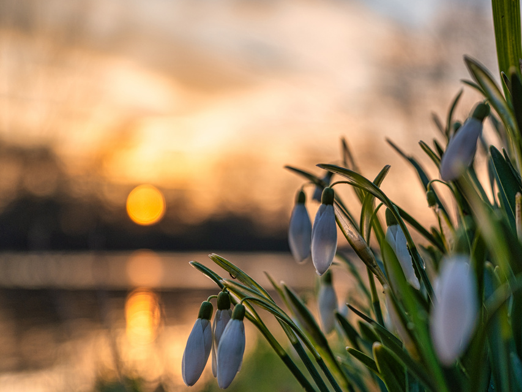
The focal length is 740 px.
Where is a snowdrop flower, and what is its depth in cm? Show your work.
Position in the image: (454, 308)
Opposite edges: (448, 365), (459, 255)
Apparent size = √((459 - 448)² + (365 - 255)²) = 111 px
Real size ≈ 2.1 cm
Distance = focal length × real size / apparent size = 740 × 2.1 / 111 = 14.0 cm
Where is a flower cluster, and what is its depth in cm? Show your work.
Position in the image: (215, 342)
Opposite edges: (193, 385), (229, 294)
Apparent size = √((229 - 193)² + (385 - 294)²) = 98 px
Real size ≈ 2.8 cm
Distance = focal length × real size / apparent size = 740 × 2.8 / 98 = 21.1 cm
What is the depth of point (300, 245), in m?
0.25
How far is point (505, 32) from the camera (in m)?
0.21
